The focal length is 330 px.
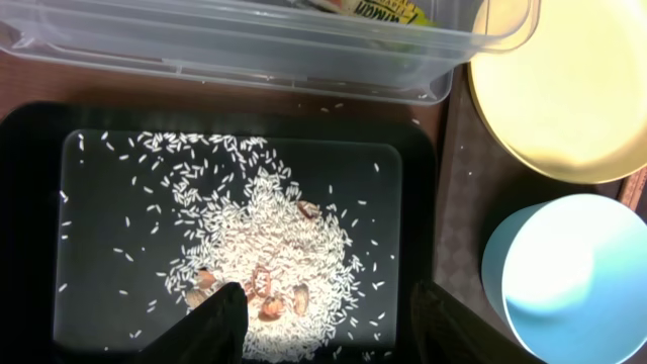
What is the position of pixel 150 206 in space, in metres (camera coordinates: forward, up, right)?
(0.236, -0.017, -0.127)

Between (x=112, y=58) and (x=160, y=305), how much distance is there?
0.181m

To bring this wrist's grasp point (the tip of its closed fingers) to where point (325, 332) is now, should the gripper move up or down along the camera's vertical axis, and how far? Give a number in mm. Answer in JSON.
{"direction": "down", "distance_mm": 79}

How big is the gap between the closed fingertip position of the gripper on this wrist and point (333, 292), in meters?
0.160

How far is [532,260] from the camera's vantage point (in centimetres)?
26.4

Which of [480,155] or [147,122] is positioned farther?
[480,155]

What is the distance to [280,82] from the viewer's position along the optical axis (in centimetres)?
24.3

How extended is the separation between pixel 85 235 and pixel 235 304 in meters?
0.209

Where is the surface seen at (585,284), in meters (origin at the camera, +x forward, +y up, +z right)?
(0.265, -0.083, 0.212)

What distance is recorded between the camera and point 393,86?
0.244m

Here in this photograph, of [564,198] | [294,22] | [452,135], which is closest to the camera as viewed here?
[294,22]

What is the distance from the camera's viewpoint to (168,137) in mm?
238

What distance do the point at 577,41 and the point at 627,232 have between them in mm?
157

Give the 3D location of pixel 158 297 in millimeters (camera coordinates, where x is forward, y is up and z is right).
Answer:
(235, -83, -121)

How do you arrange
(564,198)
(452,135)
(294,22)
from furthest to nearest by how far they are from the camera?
(452,135), (564,198), (294,22)

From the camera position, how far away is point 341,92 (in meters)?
0.248

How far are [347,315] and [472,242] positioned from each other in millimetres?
114

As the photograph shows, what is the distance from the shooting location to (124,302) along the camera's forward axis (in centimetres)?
23.3

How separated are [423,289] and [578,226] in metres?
0.239

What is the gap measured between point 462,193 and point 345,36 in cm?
16.1

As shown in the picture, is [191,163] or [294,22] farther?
[191,163]

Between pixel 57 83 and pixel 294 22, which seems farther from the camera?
pixel 57 83

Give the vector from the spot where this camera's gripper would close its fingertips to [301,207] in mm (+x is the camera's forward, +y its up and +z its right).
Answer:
(151, 15, -17)

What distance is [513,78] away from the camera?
0.262 m

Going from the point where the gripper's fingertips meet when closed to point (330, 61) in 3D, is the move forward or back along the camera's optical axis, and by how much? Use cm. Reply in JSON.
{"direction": "forward", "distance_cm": 10.5}

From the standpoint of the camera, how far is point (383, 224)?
25.3cm

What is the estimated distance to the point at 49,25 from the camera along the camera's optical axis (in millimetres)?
198
